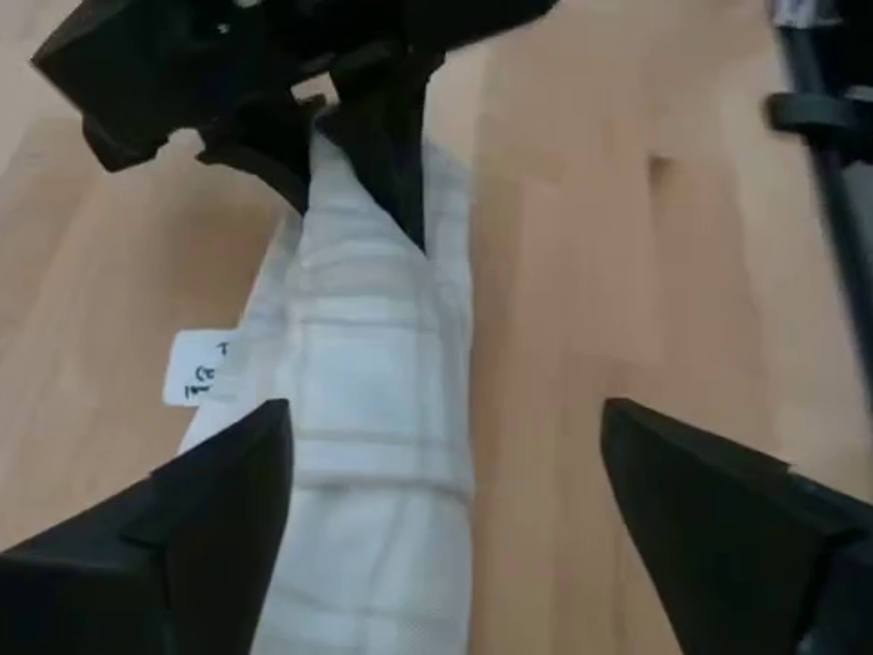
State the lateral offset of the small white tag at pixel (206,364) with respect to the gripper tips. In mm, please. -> Left by 89 millimeters
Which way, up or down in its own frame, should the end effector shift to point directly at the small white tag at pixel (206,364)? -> Down
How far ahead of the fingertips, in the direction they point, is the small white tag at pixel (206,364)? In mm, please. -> 132 millimeters
